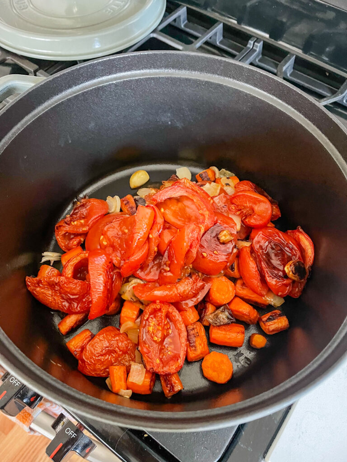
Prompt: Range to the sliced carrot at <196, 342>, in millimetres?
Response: 417 mm

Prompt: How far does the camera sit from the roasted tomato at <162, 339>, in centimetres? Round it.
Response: 40 cm

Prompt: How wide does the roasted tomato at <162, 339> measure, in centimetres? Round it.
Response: 4 cm

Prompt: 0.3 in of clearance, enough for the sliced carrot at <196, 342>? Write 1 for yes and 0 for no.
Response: 0

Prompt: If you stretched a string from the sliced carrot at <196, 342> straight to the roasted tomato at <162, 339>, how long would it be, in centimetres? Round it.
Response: 3 cm

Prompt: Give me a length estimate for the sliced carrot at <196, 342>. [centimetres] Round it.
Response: 4 cm

